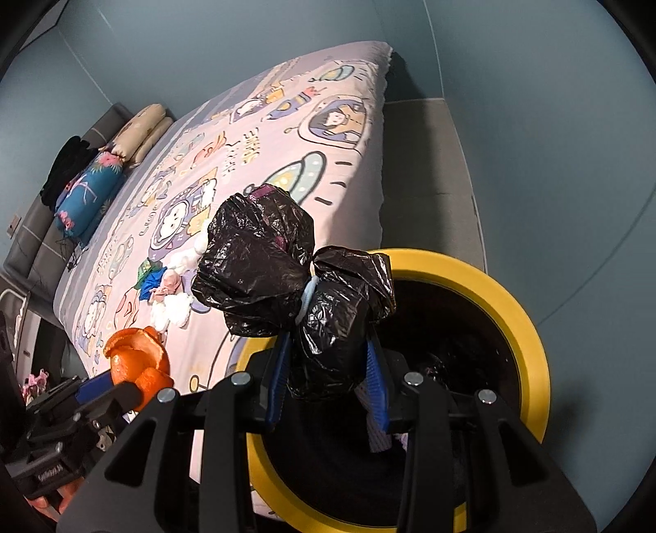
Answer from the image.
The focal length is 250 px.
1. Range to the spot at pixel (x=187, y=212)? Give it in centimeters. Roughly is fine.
about 56 centimetres
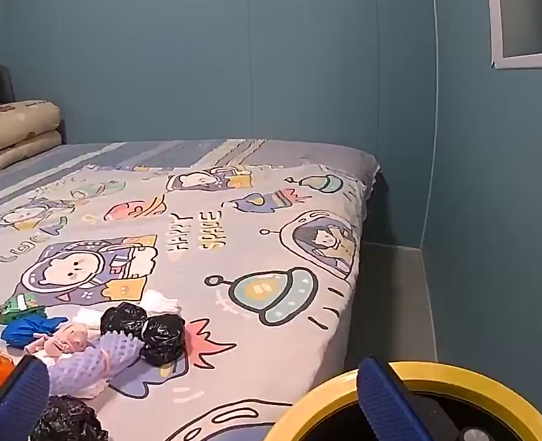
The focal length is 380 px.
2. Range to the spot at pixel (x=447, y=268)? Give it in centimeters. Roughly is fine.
about 120 centimetres
